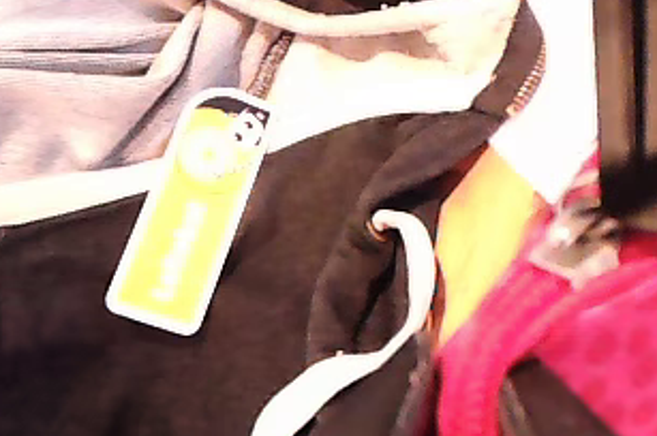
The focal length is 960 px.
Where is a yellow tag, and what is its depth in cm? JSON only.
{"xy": [167, 272], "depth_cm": 37.3}
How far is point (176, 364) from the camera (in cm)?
37.6
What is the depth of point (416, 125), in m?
0.382
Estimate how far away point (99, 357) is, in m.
0.372
